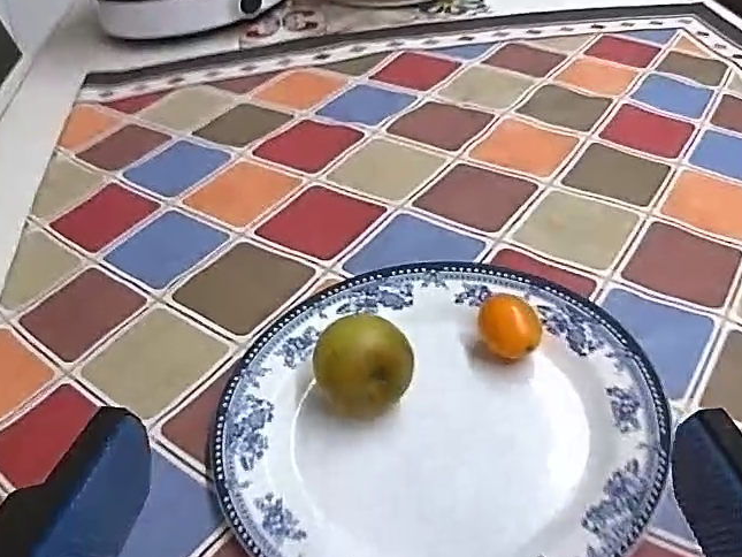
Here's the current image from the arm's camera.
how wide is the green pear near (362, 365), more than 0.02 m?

Yes

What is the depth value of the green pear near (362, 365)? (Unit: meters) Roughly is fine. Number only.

0.32

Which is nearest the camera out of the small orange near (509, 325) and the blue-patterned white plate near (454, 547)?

blue-patterned white plate

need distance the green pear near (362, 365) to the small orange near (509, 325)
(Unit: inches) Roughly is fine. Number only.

3

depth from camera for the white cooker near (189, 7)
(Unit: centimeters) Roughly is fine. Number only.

73

